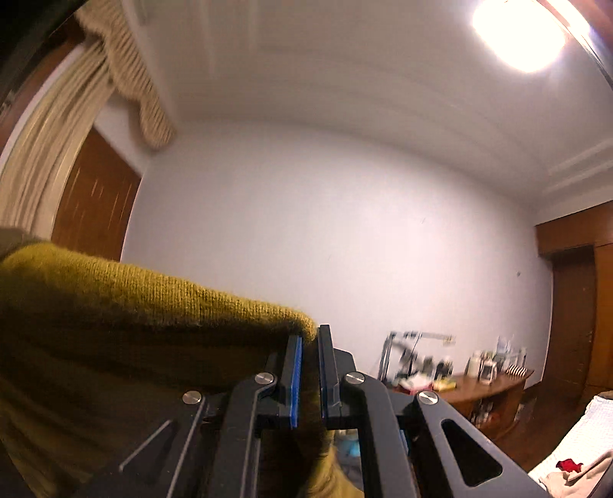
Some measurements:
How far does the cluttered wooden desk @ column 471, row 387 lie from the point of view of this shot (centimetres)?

129

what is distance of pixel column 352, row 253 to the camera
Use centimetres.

169

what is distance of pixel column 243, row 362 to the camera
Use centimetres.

12

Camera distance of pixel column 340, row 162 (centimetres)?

180

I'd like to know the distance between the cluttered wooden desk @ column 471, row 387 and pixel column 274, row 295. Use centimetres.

166

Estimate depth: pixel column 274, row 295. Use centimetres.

159

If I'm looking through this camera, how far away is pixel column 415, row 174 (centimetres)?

187

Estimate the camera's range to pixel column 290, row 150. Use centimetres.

176

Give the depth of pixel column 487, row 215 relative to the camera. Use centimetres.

191

